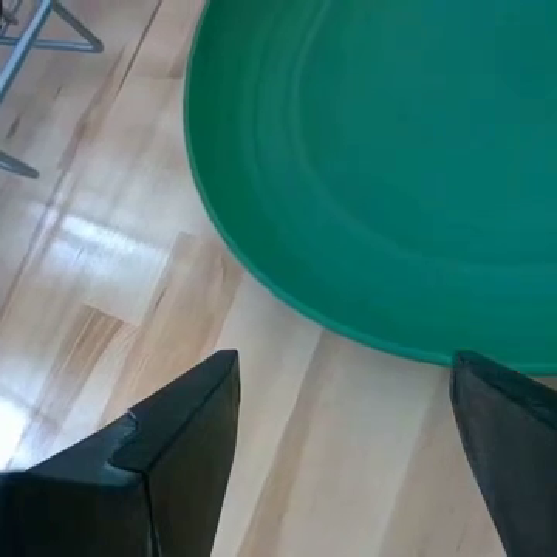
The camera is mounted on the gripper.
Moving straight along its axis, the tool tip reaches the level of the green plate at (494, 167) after 8.2 centimetres.
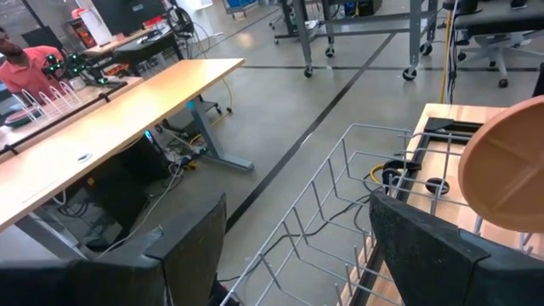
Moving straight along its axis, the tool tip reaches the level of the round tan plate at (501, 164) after 22.8 centimetres.
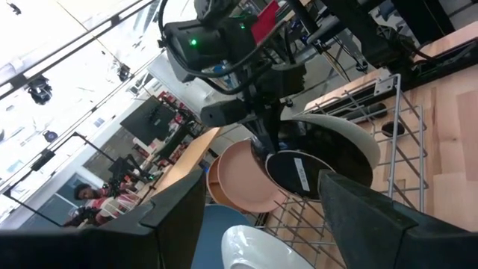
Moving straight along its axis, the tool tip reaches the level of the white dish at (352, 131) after 25.8 centimetres.
